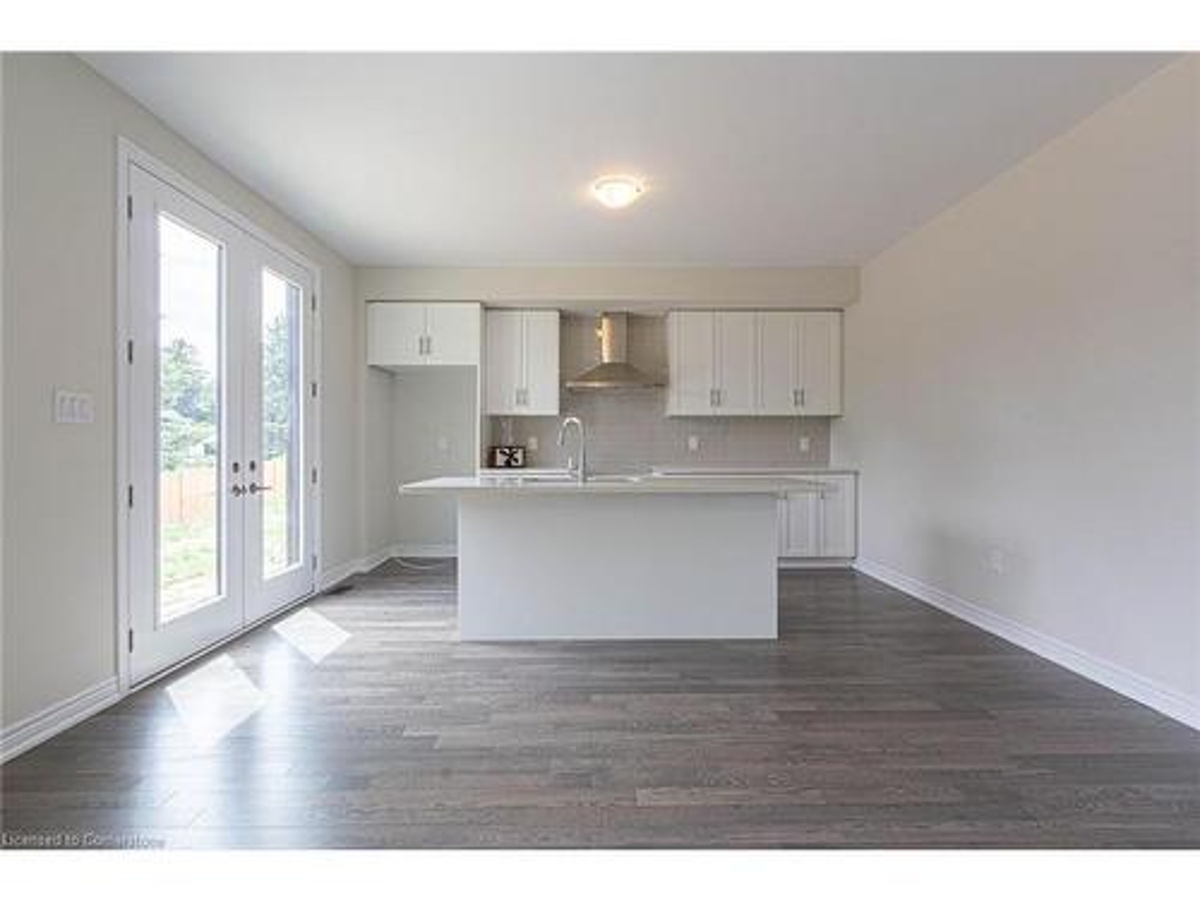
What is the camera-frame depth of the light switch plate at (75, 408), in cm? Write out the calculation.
Edges: (53, 406), (93, 406)
Real size across the view ≈ 14.7 cm
Apparent size = 93 - 53 = 40 px
Focal length ≈ 630 px
Depth = focal length * real size / apparent size = 630 * 14.7 / 40 = 231.5 cm
